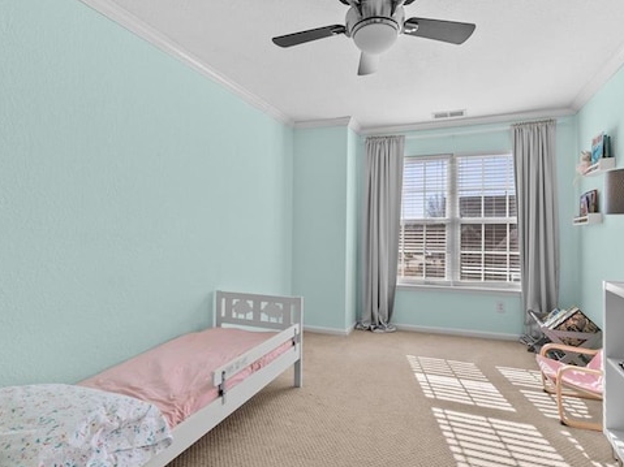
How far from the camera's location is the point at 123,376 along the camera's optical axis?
6.52 ft

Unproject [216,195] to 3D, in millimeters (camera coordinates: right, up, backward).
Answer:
(-791, 320, -3110)

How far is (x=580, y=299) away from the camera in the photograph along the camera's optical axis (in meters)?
3.42

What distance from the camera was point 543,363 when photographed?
2.46 metres

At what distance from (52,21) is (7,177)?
0.86 metres

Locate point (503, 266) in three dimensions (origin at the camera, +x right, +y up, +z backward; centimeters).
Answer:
(223, -38, -389)

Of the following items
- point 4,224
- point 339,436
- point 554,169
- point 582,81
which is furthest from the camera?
point 554,169

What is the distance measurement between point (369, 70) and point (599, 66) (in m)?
1.98

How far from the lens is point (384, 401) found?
2.49 meters

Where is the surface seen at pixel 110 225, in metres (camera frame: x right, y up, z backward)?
(-1.18, 0.04, -2.23)

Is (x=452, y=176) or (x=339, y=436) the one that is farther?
(x=452, y=176)

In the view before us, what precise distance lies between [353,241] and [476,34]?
2.63 metres

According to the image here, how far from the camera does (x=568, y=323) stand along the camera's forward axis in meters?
2.90

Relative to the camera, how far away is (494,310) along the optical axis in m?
3.83

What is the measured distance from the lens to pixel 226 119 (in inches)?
126

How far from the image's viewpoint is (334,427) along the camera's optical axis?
2.18 meters

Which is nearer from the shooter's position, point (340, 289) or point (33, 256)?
point (33, 256)

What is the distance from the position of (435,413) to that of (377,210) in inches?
97.7

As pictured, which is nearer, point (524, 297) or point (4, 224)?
point (4, 224)

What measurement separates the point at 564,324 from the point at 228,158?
3.33 metres

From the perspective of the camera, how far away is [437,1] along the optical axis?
6.46ft

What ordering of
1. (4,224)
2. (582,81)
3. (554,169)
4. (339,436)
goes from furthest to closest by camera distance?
1. (554,169)
2. (582,81)
3. (339,436)
4. (4,224)

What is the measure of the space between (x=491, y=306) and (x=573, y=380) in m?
1.67
